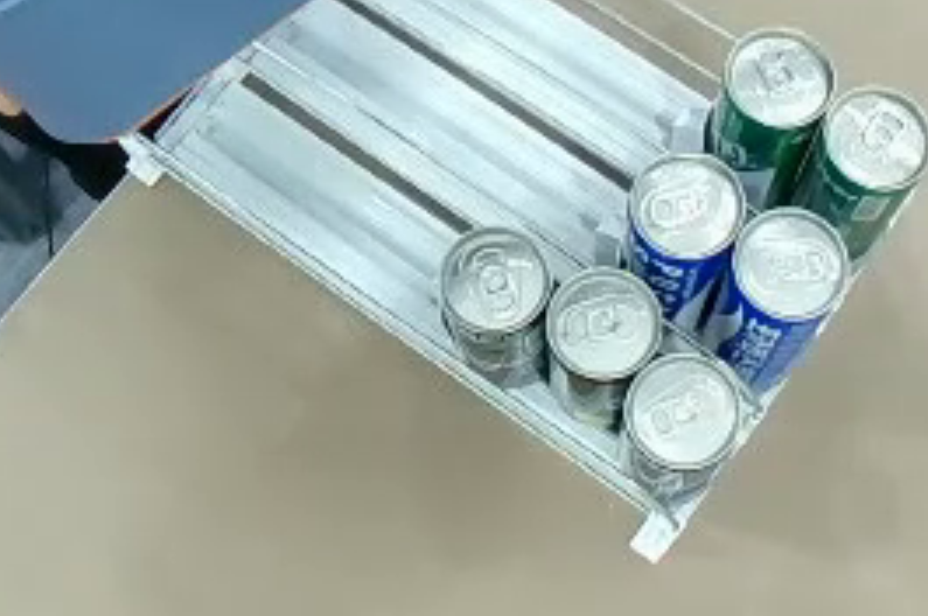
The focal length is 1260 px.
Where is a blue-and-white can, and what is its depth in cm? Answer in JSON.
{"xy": [786, 278], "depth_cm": 53.1}
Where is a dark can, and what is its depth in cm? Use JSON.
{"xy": [877, 145], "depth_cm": 54.2}
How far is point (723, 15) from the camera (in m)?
0.72
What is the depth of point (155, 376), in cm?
70.2
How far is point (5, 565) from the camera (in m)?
0.68
